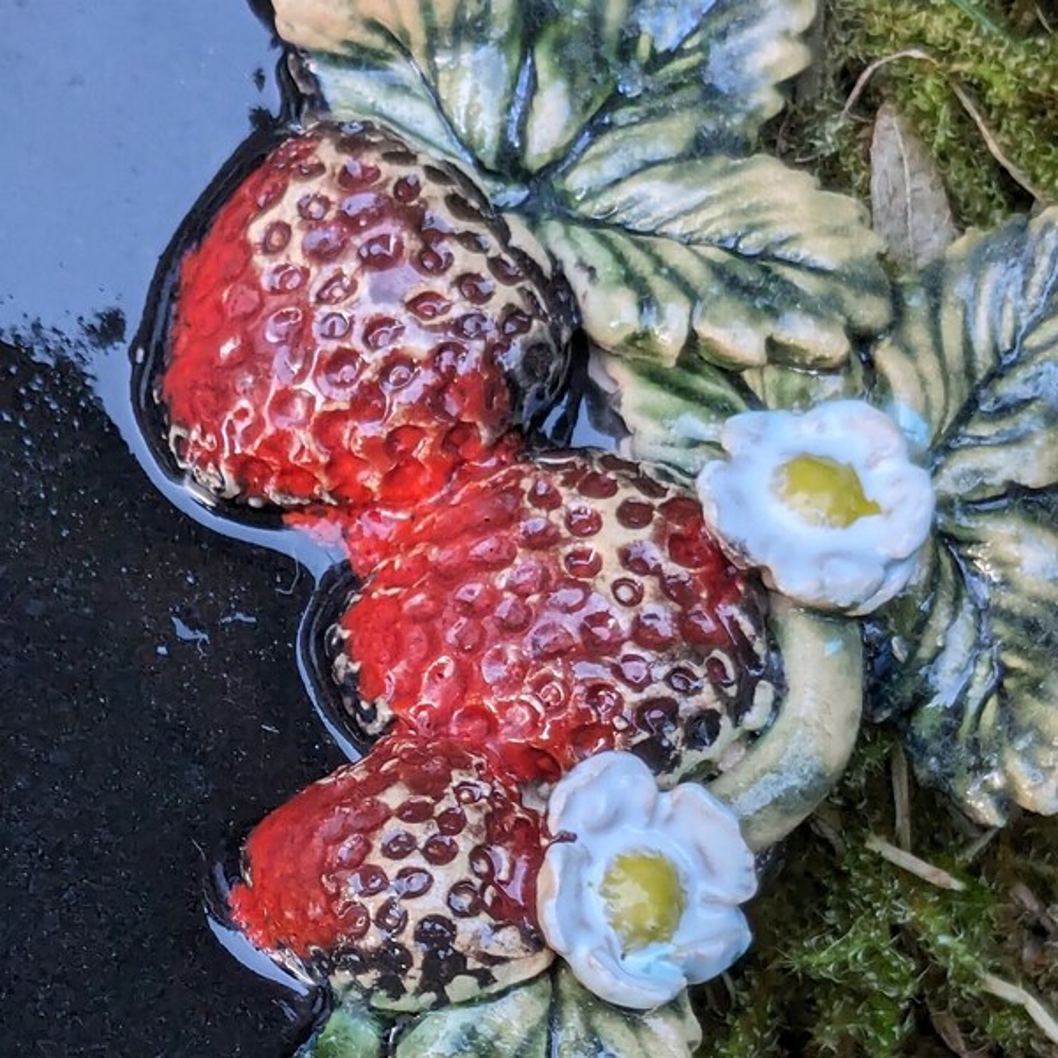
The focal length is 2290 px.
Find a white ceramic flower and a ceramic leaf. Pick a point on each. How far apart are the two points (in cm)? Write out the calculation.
White ceramic flower: at (642, 882), depth ~ 17.9 cm
Ceramic leaf: at (670, 408), depth ~ 19.4 cm
Gap across the image ~ 3.8 cm
Depth gap = 19.4 - 17.9 = 1.5 cm
Straight-line distance = sqrt(gap across the image**2 + depth gap**2) = sqrt(3.8**2 + 1.5**2) = 4.1 cm
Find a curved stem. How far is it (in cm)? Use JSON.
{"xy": [801, 727], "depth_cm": 18.8}
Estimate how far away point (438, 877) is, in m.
0.180
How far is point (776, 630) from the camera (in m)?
0.191
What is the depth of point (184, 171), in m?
0.201
